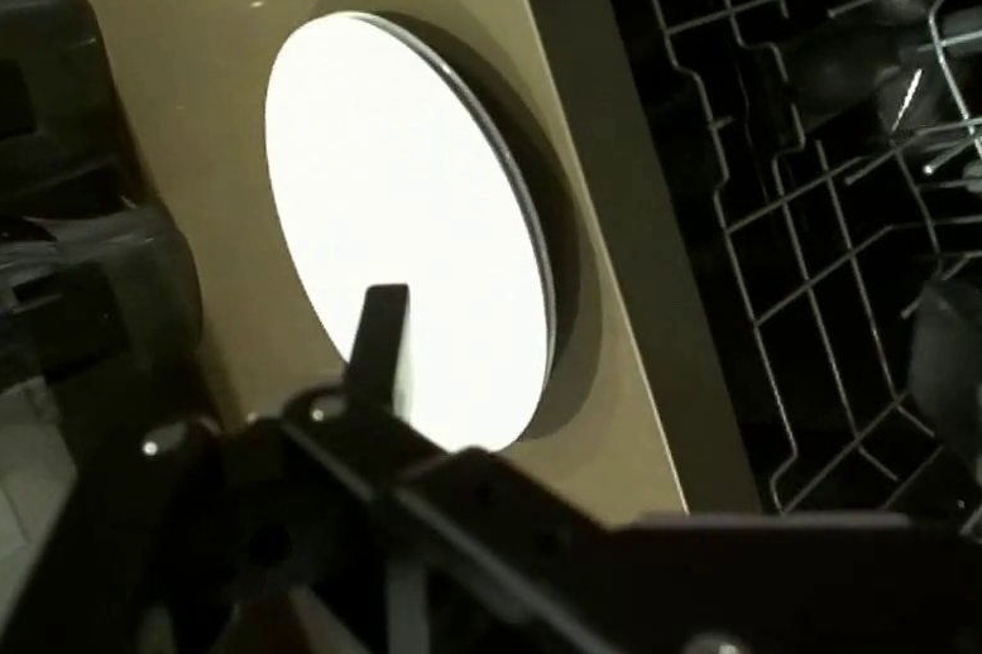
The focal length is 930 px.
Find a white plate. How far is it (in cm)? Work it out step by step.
Pixel: (397, 187)
Endpoints: (312, 22), (511, 440)
Size in the image = √((511 − 312)² + (440 − 22)²) = 463 px
Real size ≈ 19.4 cm
Depth = focal length × real size / size in the image = 930 × 19.4 / 463 = 39.0 cm
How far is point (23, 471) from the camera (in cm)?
79.3
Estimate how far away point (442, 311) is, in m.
0.413
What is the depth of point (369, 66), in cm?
37.8
